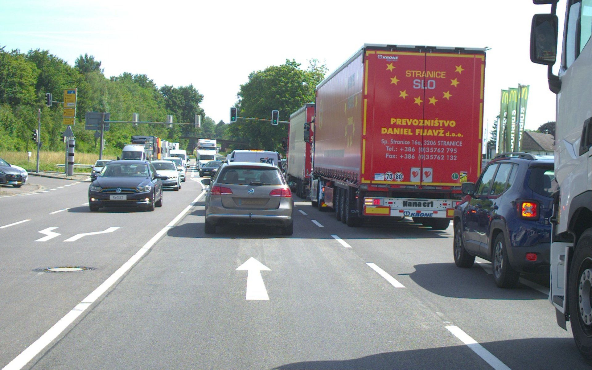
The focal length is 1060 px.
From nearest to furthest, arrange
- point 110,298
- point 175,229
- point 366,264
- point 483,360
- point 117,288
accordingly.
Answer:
1. point 483,360
2. point 110,298
3. point 117,288
4. point 366,264
5. point 175,229

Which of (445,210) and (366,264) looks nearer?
(366,264)

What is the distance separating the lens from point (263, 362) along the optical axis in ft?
26.0

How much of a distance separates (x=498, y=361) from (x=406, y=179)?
46.3ft

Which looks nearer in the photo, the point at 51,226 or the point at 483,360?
the point at 483,360

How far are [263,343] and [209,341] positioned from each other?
45cm

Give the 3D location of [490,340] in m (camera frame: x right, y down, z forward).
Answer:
(1.67, 1.35, 9.00)

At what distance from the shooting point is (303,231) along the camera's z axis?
2192cm

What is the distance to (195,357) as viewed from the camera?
8.09m

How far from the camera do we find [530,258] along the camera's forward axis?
1216 centimetres

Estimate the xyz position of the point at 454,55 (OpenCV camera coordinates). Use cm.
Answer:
(336, -262, 2203)

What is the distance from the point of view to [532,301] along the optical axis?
11586 mm

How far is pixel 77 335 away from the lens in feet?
29.5

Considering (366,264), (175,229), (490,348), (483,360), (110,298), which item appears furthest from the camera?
(175,229)

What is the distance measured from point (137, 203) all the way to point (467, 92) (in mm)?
11709

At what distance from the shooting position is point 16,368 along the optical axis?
7.61 meters

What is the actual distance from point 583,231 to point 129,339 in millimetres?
3819

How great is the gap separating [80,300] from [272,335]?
2887mm

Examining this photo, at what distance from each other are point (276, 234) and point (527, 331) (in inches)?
454

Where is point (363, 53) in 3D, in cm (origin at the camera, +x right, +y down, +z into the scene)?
(159, -291, 2419)

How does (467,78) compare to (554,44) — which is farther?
(467,78)

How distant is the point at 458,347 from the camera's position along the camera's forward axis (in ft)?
28.2

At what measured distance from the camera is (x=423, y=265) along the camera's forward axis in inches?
610
